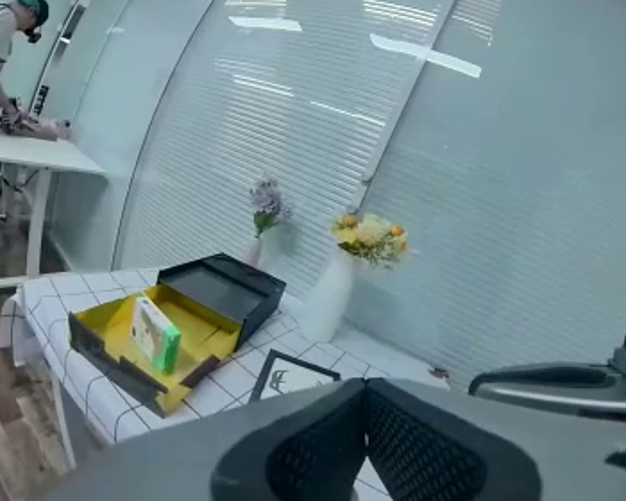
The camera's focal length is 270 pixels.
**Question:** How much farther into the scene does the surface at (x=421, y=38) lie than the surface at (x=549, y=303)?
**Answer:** 0.117 metres.

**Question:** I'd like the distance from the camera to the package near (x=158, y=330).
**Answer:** 0.372 metres.

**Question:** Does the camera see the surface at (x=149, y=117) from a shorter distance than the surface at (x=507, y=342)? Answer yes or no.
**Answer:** No.

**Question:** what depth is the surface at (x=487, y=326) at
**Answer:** 0.663 metres.

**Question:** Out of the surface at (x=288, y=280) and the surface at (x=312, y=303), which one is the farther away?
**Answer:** The surface at (x=288, y=280).

